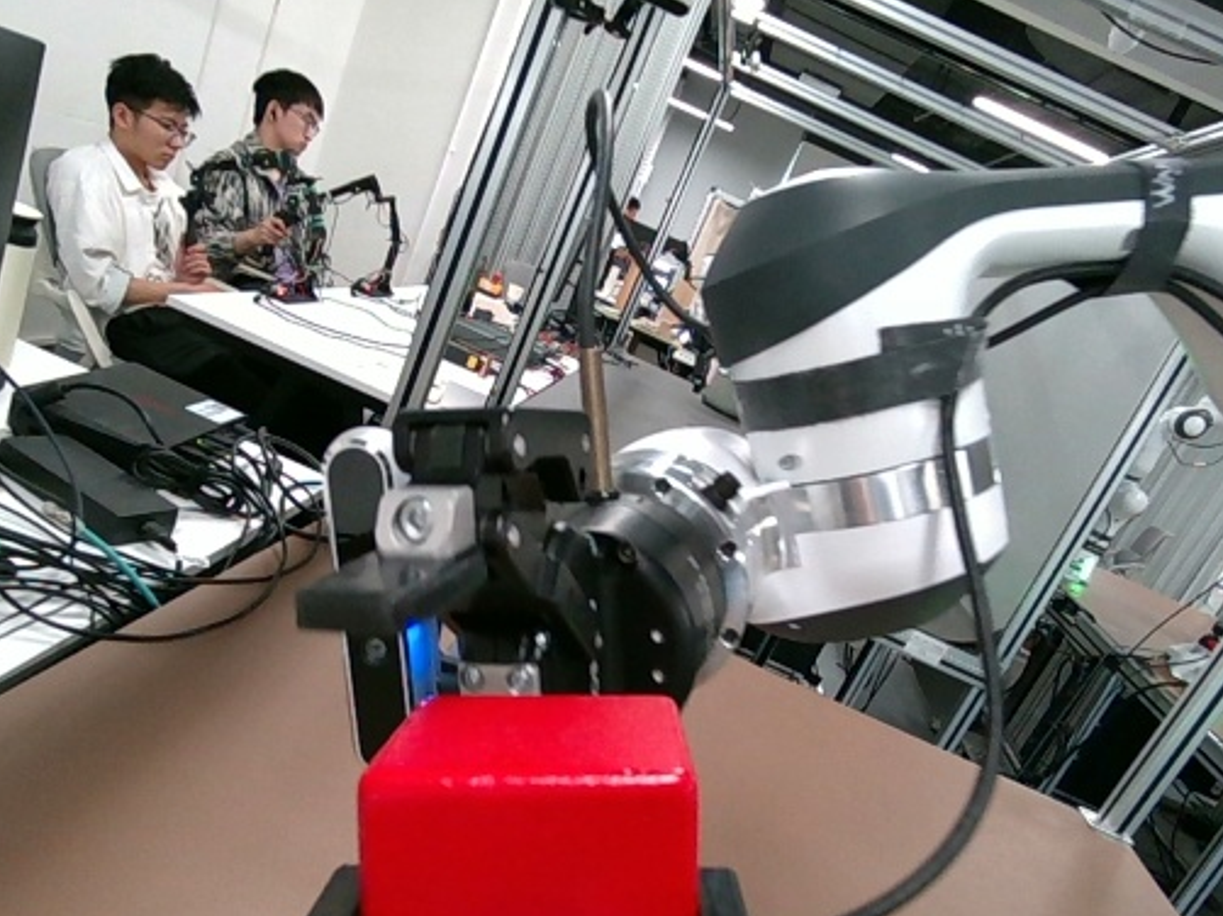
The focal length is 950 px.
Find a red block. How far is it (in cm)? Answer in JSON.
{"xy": [527, 824], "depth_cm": 13.7}
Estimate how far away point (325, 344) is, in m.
2.173
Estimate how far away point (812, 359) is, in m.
0.327
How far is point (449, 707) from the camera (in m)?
0.174
